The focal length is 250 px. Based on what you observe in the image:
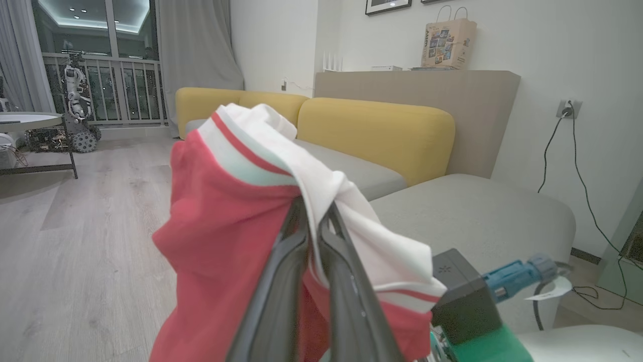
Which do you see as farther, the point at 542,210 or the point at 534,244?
the point at 542,210

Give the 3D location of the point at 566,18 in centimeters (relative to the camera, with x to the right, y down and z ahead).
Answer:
(120.4, -75.0, 111.1)

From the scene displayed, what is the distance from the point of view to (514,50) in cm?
129.4

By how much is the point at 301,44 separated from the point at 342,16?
471 millimetres

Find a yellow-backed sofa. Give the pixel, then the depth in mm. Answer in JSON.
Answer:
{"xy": [377, 130], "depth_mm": 1431}

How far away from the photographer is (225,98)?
272.8 cm

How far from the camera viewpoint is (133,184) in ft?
5.671

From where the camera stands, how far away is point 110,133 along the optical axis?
2.921 meters

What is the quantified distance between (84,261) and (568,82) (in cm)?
233.1

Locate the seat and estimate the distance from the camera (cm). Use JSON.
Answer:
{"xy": [477, 211], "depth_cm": 81.1}

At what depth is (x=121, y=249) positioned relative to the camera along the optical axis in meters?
1.054

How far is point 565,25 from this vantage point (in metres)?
1.115

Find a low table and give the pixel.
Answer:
[30, 123]

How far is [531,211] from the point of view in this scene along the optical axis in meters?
0.850

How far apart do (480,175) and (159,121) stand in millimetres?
3778

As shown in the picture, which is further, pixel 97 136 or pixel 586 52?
pixel 97 136

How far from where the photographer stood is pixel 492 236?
665mm

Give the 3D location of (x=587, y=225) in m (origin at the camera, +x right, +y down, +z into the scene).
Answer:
(1.318, 0.265, 1.132)

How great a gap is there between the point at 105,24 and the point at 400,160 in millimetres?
3825

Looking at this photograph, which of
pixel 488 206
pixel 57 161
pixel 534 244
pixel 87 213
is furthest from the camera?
pixel 57 161
